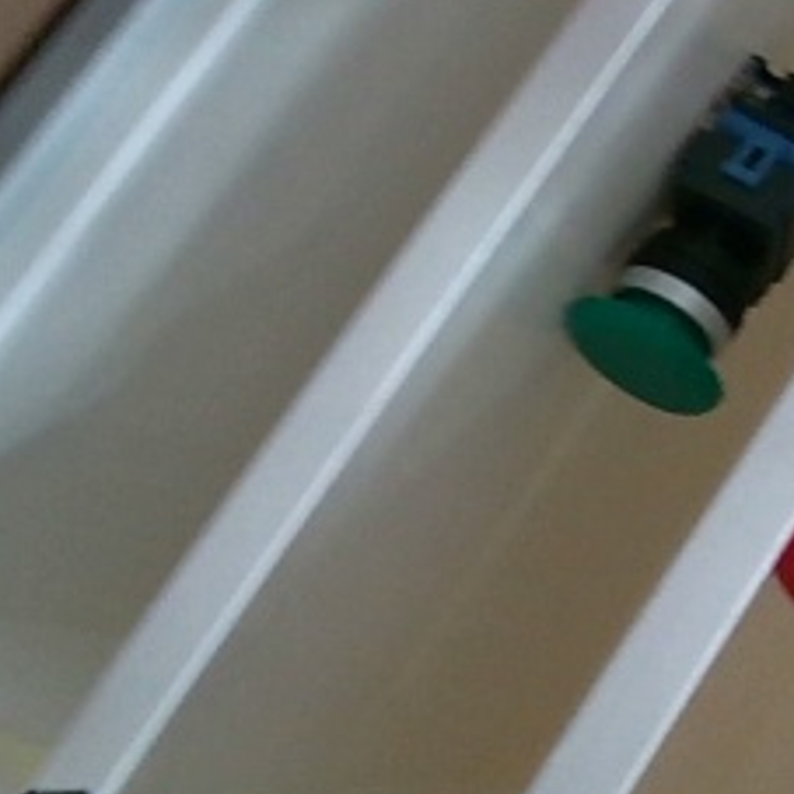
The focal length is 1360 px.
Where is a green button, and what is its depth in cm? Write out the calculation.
Location: (627, 337)
Edge pixels: (581, 298), (718, 401)
Apparent span = √((718 − 581)² + (401 − 298)²) = 171 px
Real span ≈ 3.8 cm
Depth = focal length × real span / apparent span = 1360 × 3.8 / 171 = 30.2 cm
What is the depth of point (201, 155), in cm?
25.4
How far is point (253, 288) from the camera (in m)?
0.287
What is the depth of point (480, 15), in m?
0.301
